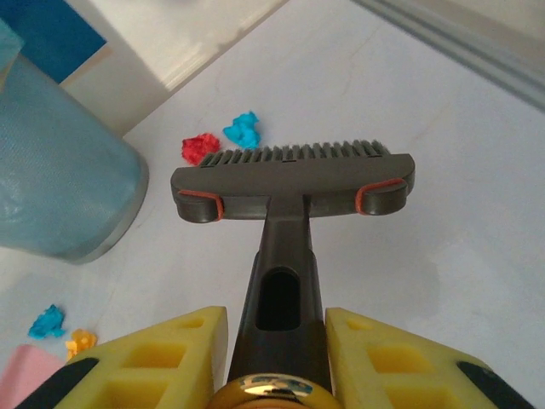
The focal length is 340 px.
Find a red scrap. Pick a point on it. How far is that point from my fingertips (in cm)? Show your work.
Where the fingertips would meet: at (275, 324), depth ≈ 9.4 cm
Red scrap: at (196, 148), depth ≈ 46.6 cm
Ahead = object depth - fingertip depth = 46.6 - 9.4 = 37.2 cm
Right of the fingertips ≈ -10.5 cm
Down from the fingertips ≈ -11.1 cm
Total distance = √(ahead² + right² + down²) = √(37.2² + (-10.5)² + (-11.1)²) = 40.2 cm
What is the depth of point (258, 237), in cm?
38.1
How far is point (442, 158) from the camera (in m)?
0.323
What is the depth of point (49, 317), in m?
0.465
